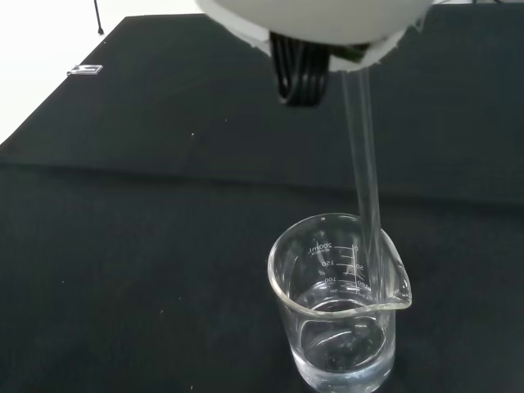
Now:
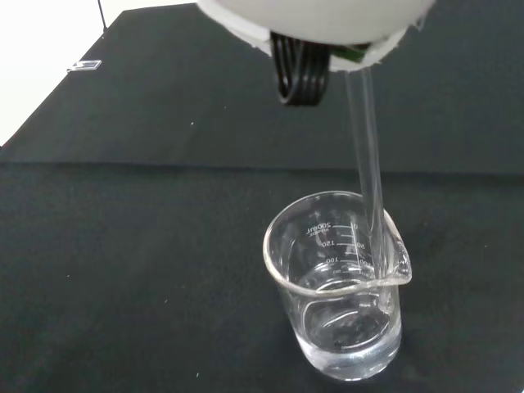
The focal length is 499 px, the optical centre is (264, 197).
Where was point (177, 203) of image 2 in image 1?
[175, 213]
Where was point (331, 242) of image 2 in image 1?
[330, 262]
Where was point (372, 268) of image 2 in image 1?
[369, 290]
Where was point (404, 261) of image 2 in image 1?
[405, 286]
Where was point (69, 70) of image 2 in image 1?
[69, 73]
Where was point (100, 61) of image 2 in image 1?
[101, 66]
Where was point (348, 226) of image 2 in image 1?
[349, 247]
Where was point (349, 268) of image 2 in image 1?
[347, 288]
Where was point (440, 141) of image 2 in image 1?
[436, 165]
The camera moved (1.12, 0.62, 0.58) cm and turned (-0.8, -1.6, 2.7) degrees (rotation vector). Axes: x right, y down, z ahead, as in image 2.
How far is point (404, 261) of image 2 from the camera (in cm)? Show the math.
Match in image 1: (405, 286)
Lens distortion: small
Corrected for the turn = (405, 286) rotated by (0.8, 1.6, -2.7) degrees = (424, 272)
Parallax in x = 424 - 404 = 20 px
Pixels from centre = 424 - 264 = 160 px
Depth = (focal length * move right - pixels from centre * move ahead) / parallax = (499 * 1.12 - 160 * 0.58) / 20 = (558.88 - 92.8) / 20 = 466.08 / 20 = 23.3 cm
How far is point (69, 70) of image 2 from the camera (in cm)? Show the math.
Match in image 1: (69, 73)
Lens distortion: small
Corrected for the turn = (69, 73) rotated by (0.8, 1.6, -2.7) degrees = (79, 76)
Parallax in x = 79 - 69 = 10 px
Pixels from centre = 79 - 264 = -185 px
Depth = (focal length * move right - pixels from centre * move ahead) / parallax = (499 * 1.12 - (-185) * 0.58) / 10 = (558.88 - (-107.3)) / 10 = 666.18 / 10 = 66.6 cm
